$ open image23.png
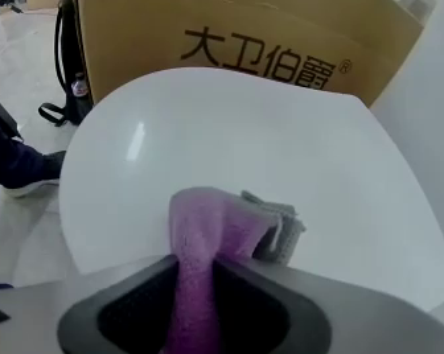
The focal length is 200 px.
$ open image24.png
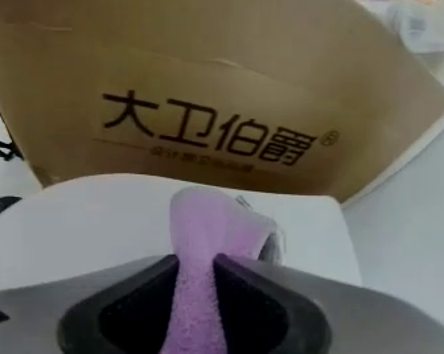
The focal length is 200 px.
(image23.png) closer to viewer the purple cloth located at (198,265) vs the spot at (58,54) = purple cloth located at (198,265)
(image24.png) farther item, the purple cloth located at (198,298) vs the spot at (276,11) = spot at (276,11)
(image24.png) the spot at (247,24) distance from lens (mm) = 174
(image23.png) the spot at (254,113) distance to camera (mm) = 273
